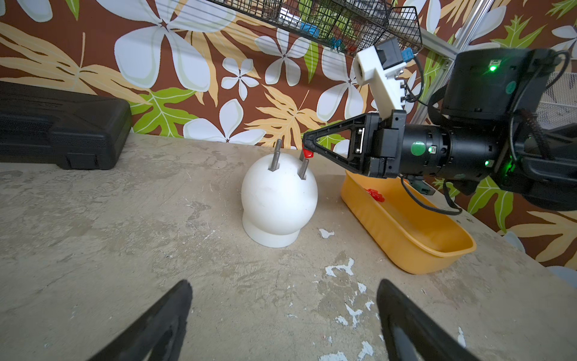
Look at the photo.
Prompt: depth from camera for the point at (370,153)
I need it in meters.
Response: 0.232 m.

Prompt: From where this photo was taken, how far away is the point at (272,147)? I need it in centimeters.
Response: 61.4 cm.

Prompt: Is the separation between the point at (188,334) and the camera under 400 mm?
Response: Yes.

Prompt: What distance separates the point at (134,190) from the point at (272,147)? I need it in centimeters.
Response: 36.8 cm.

